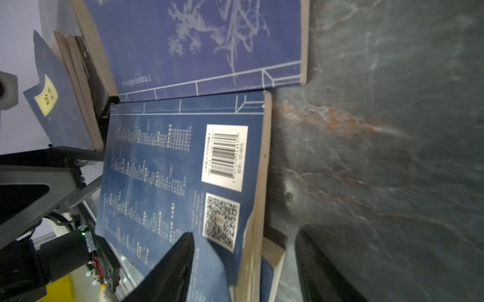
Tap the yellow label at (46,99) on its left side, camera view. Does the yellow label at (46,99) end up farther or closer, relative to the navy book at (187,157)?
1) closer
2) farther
1)
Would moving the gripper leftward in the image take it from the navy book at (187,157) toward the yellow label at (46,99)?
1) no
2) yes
2)
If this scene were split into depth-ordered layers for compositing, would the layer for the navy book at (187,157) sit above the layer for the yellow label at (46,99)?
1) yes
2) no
1)
